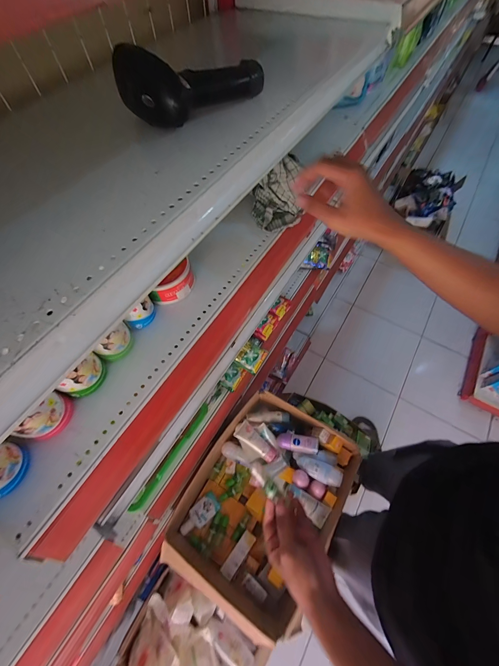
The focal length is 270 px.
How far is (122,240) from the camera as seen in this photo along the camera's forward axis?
0.234 m

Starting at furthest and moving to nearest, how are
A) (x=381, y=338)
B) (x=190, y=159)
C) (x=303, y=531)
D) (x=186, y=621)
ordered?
(x=381, y=338) > (x=186, y=621) > (x=303, y=531) > (x=190, y=159)

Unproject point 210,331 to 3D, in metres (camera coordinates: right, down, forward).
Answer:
(-0.055, -0.002, 0.384)

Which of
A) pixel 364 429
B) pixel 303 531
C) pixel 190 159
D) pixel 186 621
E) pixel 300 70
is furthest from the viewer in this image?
pixel 364 429

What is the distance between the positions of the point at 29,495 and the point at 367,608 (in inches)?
21.18

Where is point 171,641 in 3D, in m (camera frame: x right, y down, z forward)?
(-0.191, 0.759, 0.670)

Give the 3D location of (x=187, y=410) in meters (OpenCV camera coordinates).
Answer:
(-0.118, 0.147, 0.516)

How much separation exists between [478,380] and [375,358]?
1.432 feet

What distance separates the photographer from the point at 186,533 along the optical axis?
688 mm

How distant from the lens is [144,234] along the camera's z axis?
0.236 m

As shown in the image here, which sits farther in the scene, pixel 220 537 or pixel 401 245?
pixel 220 537

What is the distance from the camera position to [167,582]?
0.764m

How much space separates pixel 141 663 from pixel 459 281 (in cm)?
109.7

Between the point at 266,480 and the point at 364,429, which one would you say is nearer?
the point at 266,480

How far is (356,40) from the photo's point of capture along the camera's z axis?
20.23 inches

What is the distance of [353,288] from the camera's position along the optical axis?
1571 millimetres

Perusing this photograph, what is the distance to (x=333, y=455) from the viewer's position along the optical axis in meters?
0.703

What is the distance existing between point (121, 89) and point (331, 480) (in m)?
0.798

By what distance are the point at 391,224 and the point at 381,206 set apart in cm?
2.5

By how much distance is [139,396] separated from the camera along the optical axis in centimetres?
32.6

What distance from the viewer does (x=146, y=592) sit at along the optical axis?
90.0 cm

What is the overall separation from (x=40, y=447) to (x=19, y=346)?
175 mm

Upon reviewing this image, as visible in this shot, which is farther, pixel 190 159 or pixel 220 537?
pixel 220 537
